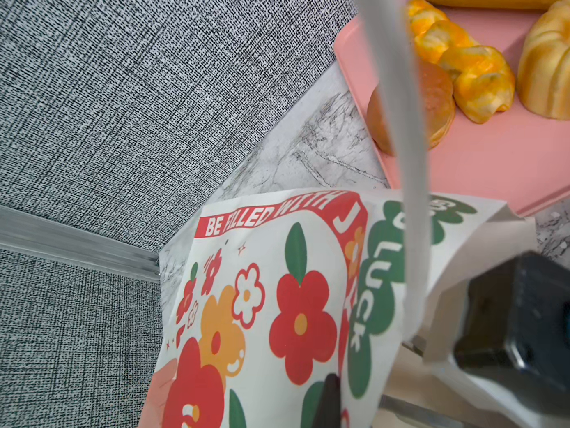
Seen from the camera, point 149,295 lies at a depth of 61cm.
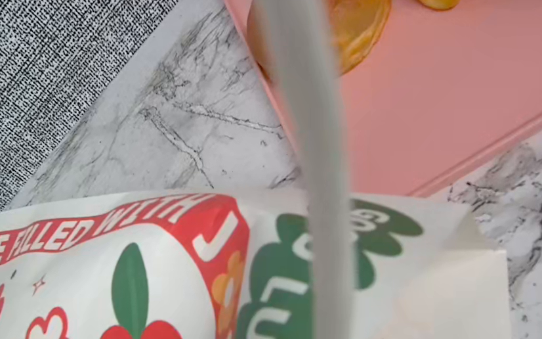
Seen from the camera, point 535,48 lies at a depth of 25cm.
